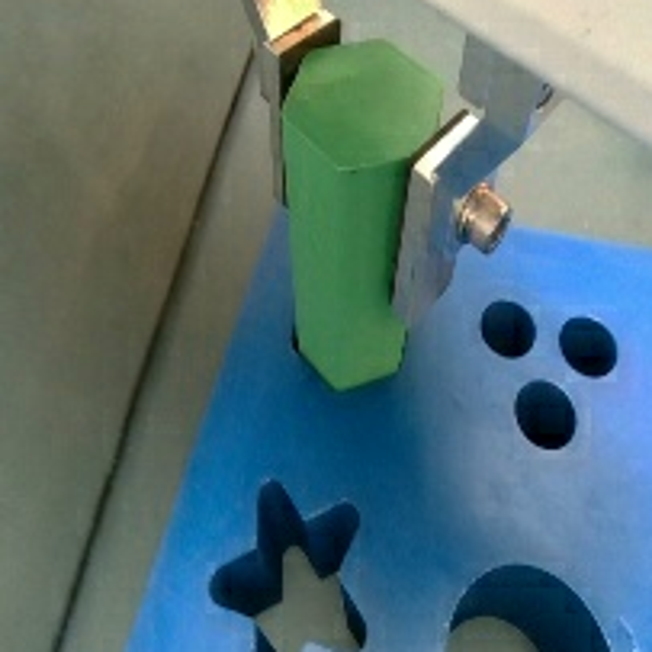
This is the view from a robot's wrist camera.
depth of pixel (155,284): 0.248 m
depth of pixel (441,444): 0.157 m
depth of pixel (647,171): 0.270 m
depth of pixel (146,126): 0.264 m
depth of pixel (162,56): 0.283 m
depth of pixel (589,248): 0.187 m
